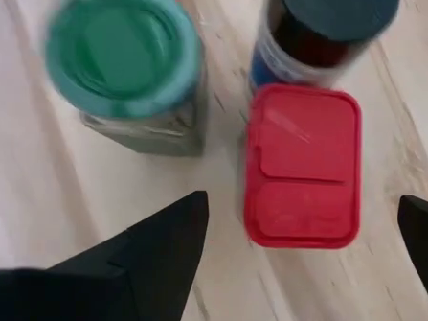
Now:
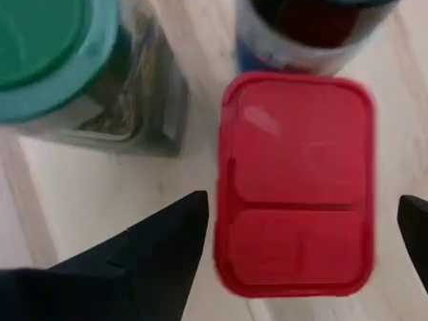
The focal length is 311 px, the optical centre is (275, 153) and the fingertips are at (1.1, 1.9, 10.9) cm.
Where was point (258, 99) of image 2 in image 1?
[277, 105]
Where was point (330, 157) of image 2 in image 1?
[330, 146]
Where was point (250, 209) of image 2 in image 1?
[271, 182]
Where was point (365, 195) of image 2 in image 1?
[353, 175]
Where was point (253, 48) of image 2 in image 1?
[272, 67]
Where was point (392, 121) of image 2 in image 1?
[375, 125]
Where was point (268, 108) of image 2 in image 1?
[285, 111]
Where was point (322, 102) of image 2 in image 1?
[323, 108]
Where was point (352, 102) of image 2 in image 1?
[346, 108]
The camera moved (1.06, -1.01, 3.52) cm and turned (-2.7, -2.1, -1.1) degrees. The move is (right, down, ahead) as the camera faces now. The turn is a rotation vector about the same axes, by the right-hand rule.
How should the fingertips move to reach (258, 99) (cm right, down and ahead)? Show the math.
Same point in image 1: (277, 105)
Lens distortion: small
Corrected for the turn = (277, 105) rotated by (2.7, 2.1, 1.1) degrees = (290, 90)
Shift in x = 290 − 258 = 32 px
Pixels from centre = 290 − 275 = 15 px
Depth = (focal length × move right − pixels from centre × move ahead) / shift = (311 × 1.06 − 15 × 3.52) / 32 = (329.66 − 52.8) / 32 = 276.86 / 32 = 8.7 cm
Right of the camera = (x − centre x) × depth / focal length = (258 − 275) × 8.7 / 311 = -0.5 cm
Down from the camera = (y − centre y) × depth / focal length = (99 − 153) × 8.7 / 311 = -1.5 cm
Offset = (right, down, depth) − fingertips = (-0.5, -1.5, 8.7) − (1.1, 1.9, 10.9) = (-1.6, -3.4, -2.2) cm
Between the fingers? no
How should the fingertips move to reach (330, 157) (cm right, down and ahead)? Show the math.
Same point in image 1: (330, 146)
Lens distortion: small
Corrected for the turn = (330, 146) rotated by (2.7, 2.1, 1.1) degrees = (342, 132)
Shift in y = 132 − 157 = -25 px
Pixels from centre = 132 − 153 = -21 px
Depth = (focal length × move down − pixels from centre × move ahead) / shift = (311 × (-1.01) − (-21) × 3.52) / (-25) = (-314.11 − (-73.92)) / (-25) = -240.19 / (-25) = 9.6 cm
Right of the camera = (x − centre x) × depth / focal length = (330 − 275) × 9.6 / 311 = 1.7 cm
Down from the camera = (y − centre y) × depth / focal length = (157 − 153) × 9.6 / 311 = 0.1 cm
Offset = (right, down, depth) − fingertips = (1.7, 0.1, 9.6) − (1.1, 1.9, 10.9) = (0.6, -1.8, -1.3) cm
Between the fingers? no
